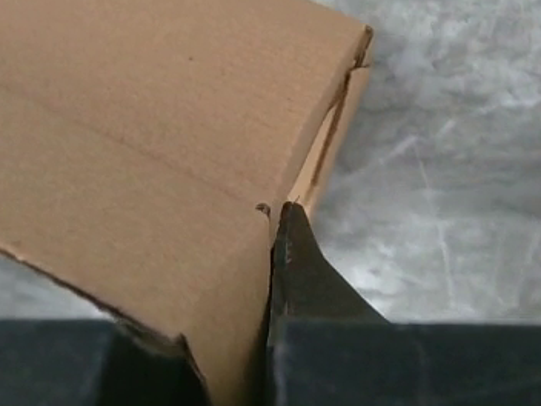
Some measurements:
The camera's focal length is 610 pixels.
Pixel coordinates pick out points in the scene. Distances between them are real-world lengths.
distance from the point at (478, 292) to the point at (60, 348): 0.221 m
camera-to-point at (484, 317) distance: 0.236 m
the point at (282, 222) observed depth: 0.128 m
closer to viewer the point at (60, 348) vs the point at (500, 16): the point at (60, 348)
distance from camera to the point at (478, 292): 0.234 m
